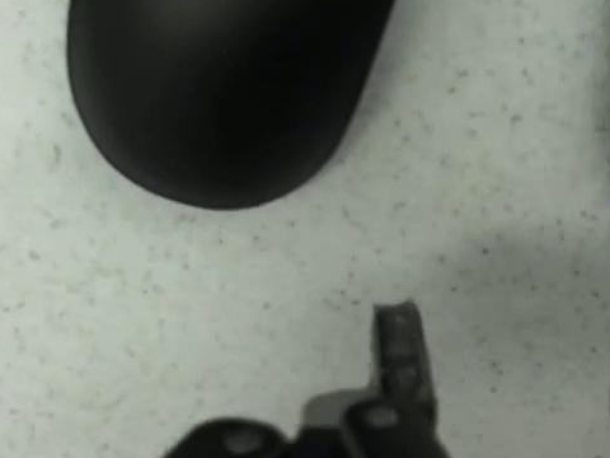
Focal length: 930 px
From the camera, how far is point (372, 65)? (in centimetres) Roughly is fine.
about 21 centimetres
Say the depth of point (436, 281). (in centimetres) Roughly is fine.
about 23 centimetres
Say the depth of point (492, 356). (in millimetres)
about 244 millimetres
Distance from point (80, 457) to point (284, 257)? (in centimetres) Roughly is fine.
about 9 centimetres
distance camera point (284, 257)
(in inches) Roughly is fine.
about 9 inches
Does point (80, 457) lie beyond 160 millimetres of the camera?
yes
